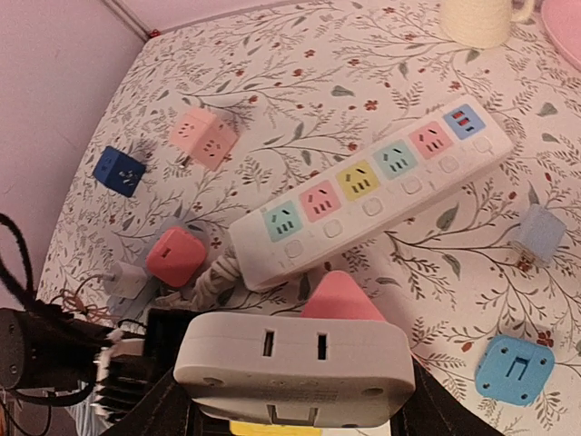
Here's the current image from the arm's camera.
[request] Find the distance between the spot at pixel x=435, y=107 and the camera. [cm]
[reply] About 31 centimeters from the camera.
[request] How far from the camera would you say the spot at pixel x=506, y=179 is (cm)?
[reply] 26 centimeters.
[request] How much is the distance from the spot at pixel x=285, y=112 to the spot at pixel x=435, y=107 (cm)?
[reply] I'd say 19 centimeters.
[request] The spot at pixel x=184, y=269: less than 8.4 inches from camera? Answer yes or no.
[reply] No
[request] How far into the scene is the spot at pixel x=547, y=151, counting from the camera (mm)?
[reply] About 246 millimeters.
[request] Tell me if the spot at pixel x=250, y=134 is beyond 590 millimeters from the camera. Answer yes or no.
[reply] No
